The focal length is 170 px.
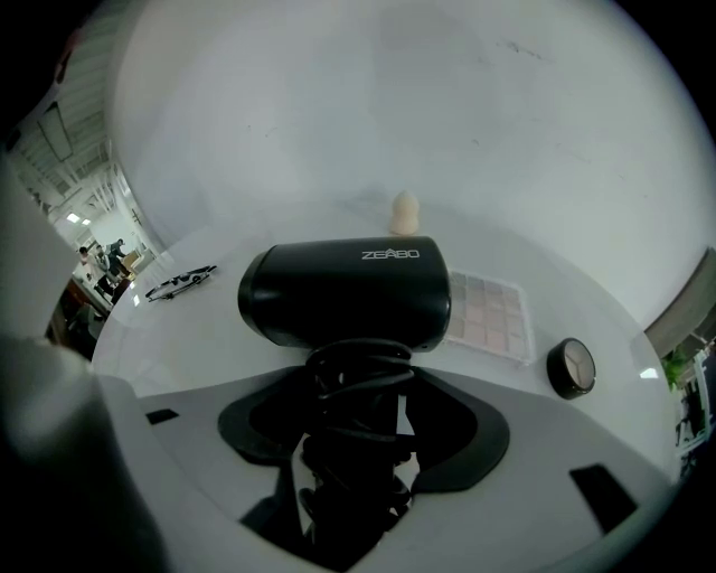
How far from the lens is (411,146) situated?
0.835 ft

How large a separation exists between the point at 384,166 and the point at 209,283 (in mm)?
398

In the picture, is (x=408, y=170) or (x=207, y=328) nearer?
(x=207, y=328)

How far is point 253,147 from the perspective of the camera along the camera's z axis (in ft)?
1.12

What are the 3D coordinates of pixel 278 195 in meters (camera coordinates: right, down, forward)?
(-0.239, -0.265, 0.440)

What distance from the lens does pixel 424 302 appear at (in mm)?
86

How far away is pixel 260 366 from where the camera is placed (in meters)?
0.14

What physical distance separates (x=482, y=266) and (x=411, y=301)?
0.19 metres

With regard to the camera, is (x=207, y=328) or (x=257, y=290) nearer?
(x=257, y=290)

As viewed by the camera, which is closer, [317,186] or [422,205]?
[422,205]

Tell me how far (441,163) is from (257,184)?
1.642 feet

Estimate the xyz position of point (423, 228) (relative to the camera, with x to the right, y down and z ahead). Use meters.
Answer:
(0.113, -0.097, 0.277)

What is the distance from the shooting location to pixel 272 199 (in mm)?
458

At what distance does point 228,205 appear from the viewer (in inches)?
21.18

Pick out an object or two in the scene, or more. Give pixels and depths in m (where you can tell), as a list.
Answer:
- pale palette [490, 313]
- black hair dryer [347, 294]: 0.091 m
- small round case [571, 366]

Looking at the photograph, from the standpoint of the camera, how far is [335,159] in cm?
32.1

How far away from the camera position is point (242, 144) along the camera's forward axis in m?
0.34

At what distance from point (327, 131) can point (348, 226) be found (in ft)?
0.72
